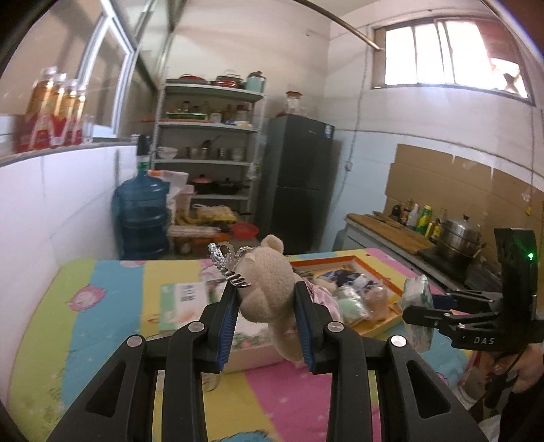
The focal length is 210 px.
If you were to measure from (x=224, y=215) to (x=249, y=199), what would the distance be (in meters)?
0.614

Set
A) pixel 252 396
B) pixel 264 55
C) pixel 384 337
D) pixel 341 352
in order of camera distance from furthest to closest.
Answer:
1. pixel 264 55
2. pixel 384 337
3. pixel 252 396
4. pixel 341 352

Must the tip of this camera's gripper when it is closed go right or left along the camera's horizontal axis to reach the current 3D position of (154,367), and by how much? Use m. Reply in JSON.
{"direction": "left", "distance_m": 0.045}

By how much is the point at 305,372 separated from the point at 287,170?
73.78 inches

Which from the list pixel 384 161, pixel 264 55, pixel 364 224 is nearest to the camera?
pixel 364 224

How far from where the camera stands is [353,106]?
5.988ft

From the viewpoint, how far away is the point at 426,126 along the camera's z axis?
44.69 inches

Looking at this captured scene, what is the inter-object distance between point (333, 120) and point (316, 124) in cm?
54.5

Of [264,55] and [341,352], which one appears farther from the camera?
[264,55]

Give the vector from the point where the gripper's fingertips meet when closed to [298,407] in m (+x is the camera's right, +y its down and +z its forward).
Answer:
(0.035, 0.169, 0.049)

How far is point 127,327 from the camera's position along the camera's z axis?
9.40 inches

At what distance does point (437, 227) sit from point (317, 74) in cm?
231.1

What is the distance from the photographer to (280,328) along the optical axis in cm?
11.9

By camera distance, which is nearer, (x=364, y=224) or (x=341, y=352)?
(x=341, y=352)

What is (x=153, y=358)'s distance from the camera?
0.061 meters

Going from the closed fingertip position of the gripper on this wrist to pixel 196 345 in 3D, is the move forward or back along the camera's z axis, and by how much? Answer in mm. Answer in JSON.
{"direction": "back", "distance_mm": 62}

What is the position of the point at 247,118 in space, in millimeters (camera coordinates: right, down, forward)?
(-223, -1227, 2014)

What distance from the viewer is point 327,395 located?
0.639 ft

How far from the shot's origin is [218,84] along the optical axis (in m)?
1.583

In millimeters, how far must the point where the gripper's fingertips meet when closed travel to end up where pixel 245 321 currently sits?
132

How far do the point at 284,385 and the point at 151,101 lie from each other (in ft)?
8.013

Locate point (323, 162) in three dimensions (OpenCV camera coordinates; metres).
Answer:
(0.566, -0.719, 2.014)

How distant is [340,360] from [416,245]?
123.9 cm

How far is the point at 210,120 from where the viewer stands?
177.9cm

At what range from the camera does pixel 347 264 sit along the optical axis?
0.517 m

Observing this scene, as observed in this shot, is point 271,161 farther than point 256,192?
No

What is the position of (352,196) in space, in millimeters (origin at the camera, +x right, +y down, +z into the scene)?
(854, -375, 2005)
